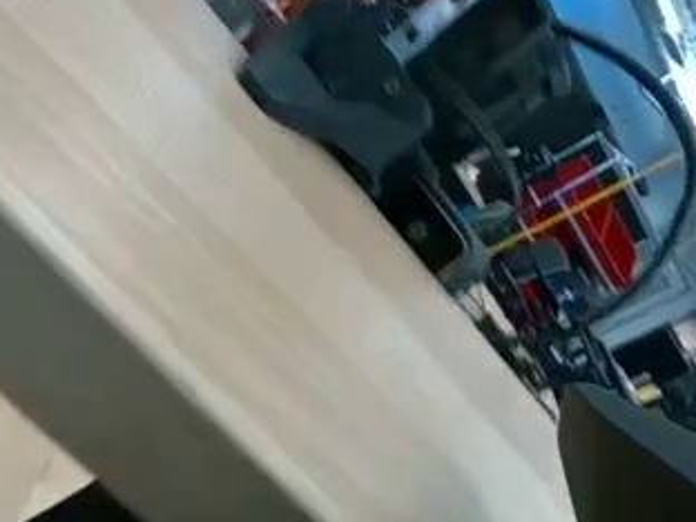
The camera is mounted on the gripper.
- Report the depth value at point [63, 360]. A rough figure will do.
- approx. 7cm
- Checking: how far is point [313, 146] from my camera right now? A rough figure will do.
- approx. 21cm
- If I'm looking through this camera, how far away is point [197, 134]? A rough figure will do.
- approx. 12cm
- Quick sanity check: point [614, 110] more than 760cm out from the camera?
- no
